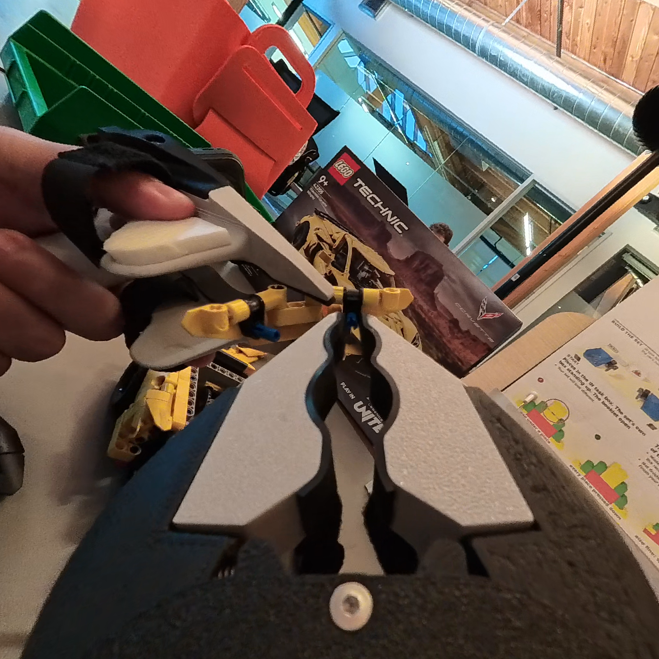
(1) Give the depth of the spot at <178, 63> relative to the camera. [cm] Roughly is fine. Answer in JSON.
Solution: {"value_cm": 64}
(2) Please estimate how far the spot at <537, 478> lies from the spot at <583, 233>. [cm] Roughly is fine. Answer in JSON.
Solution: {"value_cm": 283}
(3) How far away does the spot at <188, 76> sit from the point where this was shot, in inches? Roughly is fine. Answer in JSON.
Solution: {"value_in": 25}
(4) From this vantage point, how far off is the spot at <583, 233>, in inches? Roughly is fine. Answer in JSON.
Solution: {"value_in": 90}
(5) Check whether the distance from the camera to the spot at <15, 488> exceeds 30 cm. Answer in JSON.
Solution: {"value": false}
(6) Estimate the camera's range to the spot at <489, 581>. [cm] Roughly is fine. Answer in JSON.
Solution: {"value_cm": 5}
